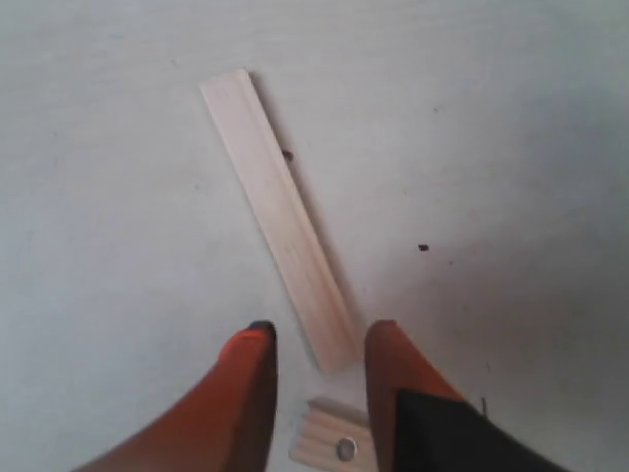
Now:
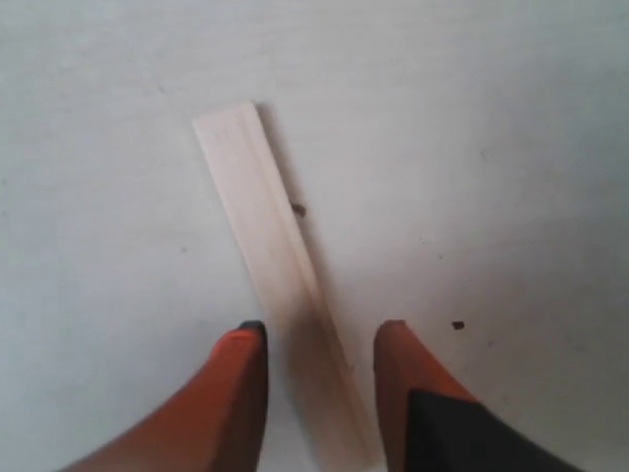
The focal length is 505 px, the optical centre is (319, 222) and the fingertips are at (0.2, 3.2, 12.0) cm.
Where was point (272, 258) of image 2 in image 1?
[268, 194]
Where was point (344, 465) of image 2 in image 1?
[334, 357]
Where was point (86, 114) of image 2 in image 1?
[115, 82]
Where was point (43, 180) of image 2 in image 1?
[83, 134]
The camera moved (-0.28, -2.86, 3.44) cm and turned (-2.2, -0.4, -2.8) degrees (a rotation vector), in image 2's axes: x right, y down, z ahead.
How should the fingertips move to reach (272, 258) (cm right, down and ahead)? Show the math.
Same point in image 1: (268, 194)
Lens distortion: small
Corrected for the turn = (268, 194) rotated by (2.2, 0.4, 2.8) degrees = (273, 172)
Disparity in y = 172 - 258 = -86 px
Pixels from centre = 172 - 222 = -50 px
Depth = (focal length × move down - pixels from centre × move ahead) / disparity = (505 × (-2.86) - (-50) × 3.44) / (-86) = (-1444.3 - (-172)) / (-86) = -1272.3 / (-86) = 14.8 cm
Right of the camera = (x - centre x) × depth / focal length = (272 - 319) × 14.8 / 505 = -1.4 cm
Down from the camera = (y - centre y) × depth / focal length = (258 - 222) × 14.8 / 505 = 1.1 cm
Offset = (right, down, depth) - fingertips = (-1.4, 1.1, 14.8) - (0.2, 3.2, 12.0) = (-1.6, -2.1, 2.8) cm
Between the fingers? no
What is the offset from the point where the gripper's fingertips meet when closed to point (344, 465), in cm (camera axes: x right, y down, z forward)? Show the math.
Same point in image 1: (334, 357)
Lens distortion: small
Corrected for the turn = (334, 357) rotated by (2.2, 0.4, 2.8) degrees = (331, 337)
Disparity in y = 337 - 465 = -128 px
Pixels from centre = 337 - 222 = 115 px
Depth = (focal length × move down - pixels from centre × move ahead) / disparity = (505 × (-2.86) - 115 × 3.44) / (-128) = (-1444.3 - 395.6) / (-128) = -1839.9 / (-128) = 14.4 cm
Right of the camera = (x - centre x) × depth / focal length = (344 - 319) × 14.4 / 505 = 0.7 cm
Down from the camera = (y - centre y) × depth / focal length = (465 - 222) × 14.4 / 505 = 6.9 cm
Offset = (right, down, depth) - fingertips = (0.7, 6.9, 14.4) - (0.2, 3.2, 12.0) = (0.5, 3.7, 2.4) cm
Between the fingers? no
